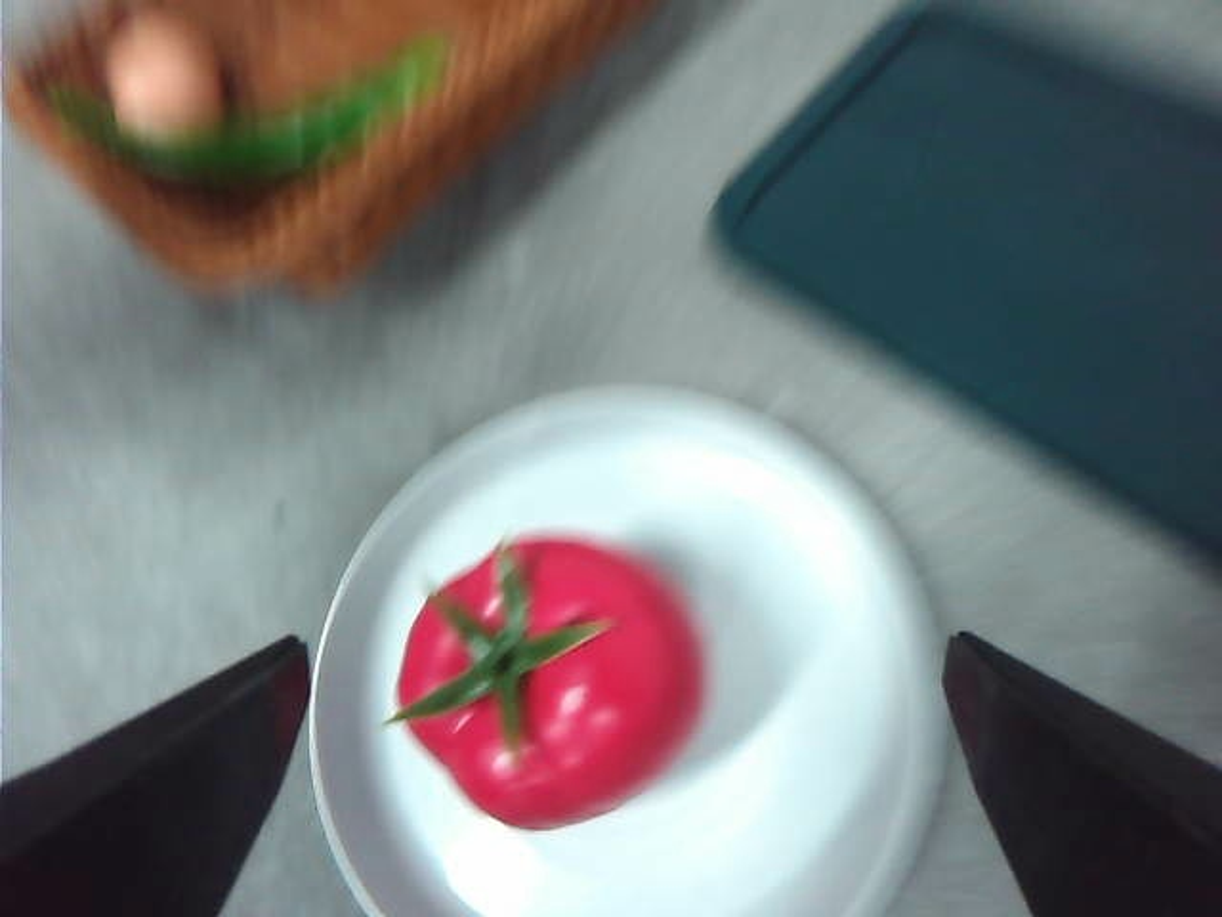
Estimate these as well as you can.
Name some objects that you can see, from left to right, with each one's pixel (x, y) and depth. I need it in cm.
1. brown egg: [163, 71]; 34.7 cm
2. green chili pepper: [252, 148]; 33.2 cm
3. brown wicker basket: [316, 232]; 29.0 cm
4. red tomato: [554, 681]; 21.4 cm
5. white plate: [810, 778]; 24.4 cm
6. dark green cutting board: [1033, 230]; 30.1 cm

